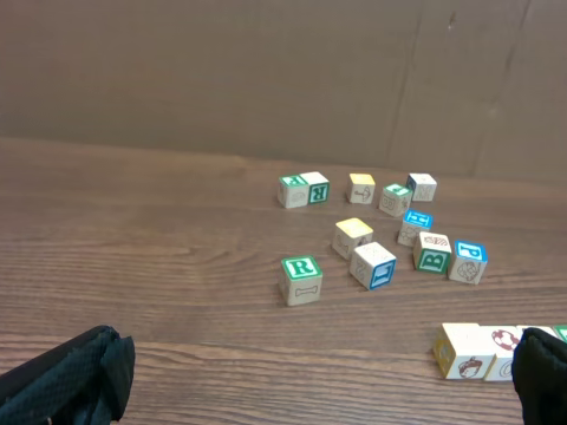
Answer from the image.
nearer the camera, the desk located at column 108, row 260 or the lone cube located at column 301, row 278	the lone cube
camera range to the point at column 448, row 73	54.0 centimeters
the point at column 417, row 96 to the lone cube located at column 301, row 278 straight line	37.8 centimeters
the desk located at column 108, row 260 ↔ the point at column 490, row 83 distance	55.5 centimeters
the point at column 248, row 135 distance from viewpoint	60.8 centimeters
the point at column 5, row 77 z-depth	58.6 centimeters
